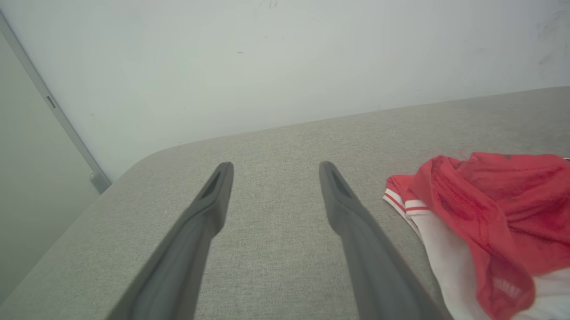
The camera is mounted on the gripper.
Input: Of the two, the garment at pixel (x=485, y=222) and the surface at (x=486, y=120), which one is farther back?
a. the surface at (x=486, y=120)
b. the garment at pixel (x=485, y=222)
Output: a
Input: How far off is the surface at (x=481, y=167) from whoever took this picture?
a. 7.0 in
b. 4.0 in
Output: a
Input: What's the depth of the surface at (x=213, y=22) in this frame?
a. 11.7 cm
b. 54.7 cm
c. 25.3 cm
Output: b
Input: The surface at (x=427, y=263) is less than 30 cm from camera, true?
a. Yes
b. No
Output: a
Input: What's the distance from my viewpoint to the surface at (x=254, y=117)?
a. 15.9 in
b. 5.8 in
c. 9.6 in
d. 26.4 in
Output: d
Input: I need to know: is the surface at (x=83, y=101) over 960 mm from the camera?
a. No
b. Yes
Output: a
